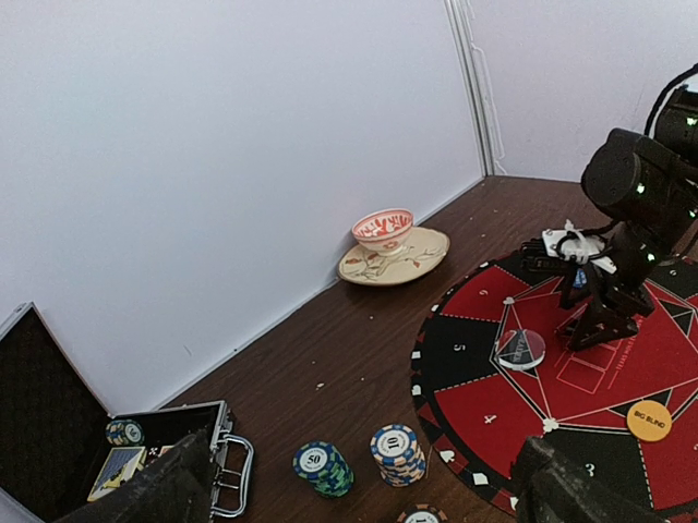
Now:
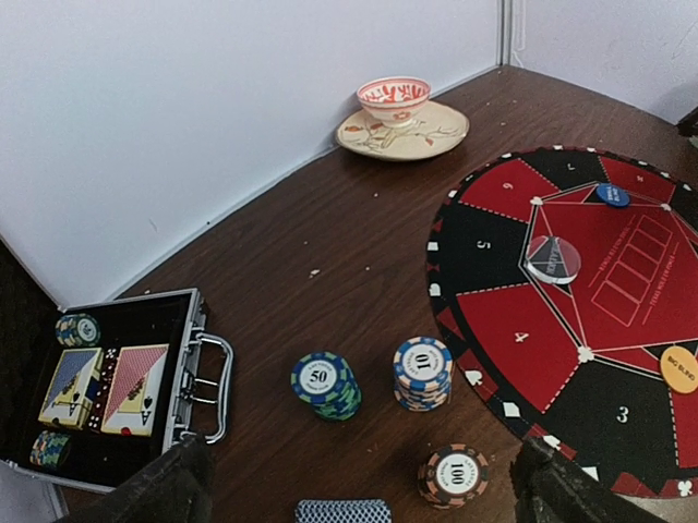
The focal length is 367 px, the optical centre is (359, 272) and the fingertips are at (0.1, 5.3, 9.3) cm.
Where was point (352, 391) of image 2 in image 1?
[342, 471]
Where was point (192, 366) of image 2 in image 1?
[220, 460]
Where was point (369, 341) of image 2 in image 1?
[361, 435]
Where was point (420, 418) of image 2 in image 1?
[401, 492]
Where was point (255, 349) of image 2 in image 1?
[272, 447]
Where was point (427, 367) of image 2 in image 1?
[396, 446]
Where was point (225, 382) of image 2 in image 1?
[246, 472]
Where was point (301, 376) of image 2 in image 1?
[301, 460]
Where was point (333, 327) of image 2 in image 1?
[333, 427]
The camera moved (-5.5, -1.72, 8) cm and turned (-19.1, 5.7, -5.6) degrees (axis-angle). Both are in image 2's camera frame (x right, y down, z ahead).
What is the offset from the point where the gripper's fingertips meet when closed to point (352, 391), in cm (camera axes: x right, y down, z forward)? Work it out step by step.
Match in image 1: (342, 471)
Lens distortion: too large to triangulate
Depth by eye ≈ 25.8 cm
Right of the camera ≈ -0.5 cm
Down from the camera ≈ 8.7 cm
From the fingertips = (right, down, depth) − fingertips = (-0.5, 8.7, 25.8) − (0.1, 5.3, 9.3) = (-0.6, 3.4, 16.5) cm
Between the fingers? no
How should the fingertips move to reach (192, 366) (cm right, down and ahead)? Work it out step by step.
Match in image 1: (220, 460)
Lens distortion: too large to triangulate
Depth by eye ≈ 30.8 cm
Right of the camera ≈ -15.4 cm
Down from the camera ≈ 8.7 cm
From the fingertips = (right, down, depth) − fingertips = (-15.4, 8.7, 30.8) − (0.1, 5.3, 9.3) = (-15.5, 3.4, 21.5) cm
Between the fingers? no
